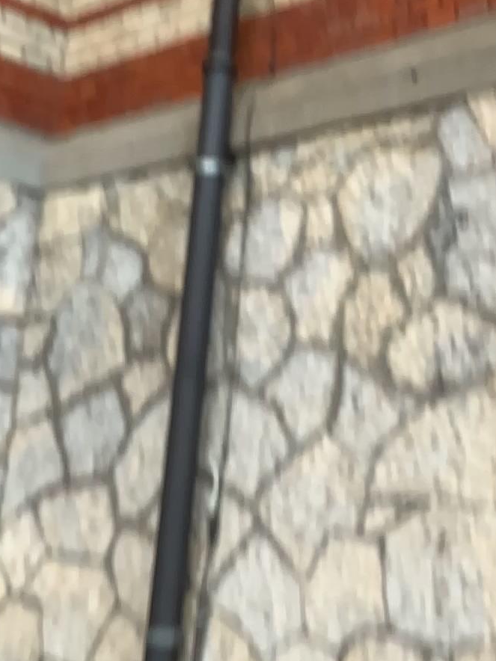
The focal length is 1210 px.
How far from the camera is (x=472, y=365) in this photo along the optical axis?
347 centimetres

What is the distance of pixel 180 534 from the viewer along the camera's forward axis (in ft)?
13.7

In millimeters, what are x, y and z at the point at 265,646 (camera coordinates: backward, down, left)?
(-3822, 968, -55)

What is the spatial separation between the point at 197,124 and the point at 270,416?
1.22 meters

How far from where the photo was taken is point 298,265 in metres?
4.03

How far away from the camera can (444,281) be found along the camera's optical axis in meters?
3.59

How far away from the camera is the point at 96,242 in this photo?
16.1ft

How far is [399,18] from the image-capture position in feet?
13.2

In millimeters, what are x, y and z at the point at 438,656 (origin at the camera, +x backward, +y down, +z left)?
(-3381, 893, -525)

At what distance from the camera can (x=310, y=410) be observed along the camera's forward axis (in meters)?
3.88

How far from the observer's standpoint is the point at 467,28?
147 inches

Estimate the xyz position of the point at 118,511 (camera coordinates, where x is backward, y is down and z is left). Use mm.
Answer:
(-4553, 663, 473)

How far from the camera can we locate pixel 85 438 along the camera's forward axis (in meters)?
4.77
